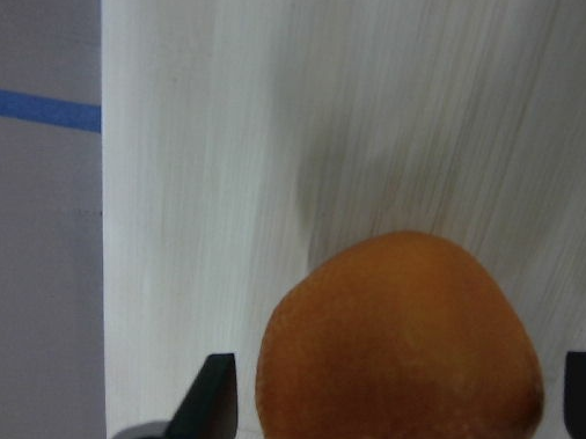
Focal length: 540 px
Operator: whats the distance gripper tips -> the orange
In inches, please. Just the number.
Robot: 1.7
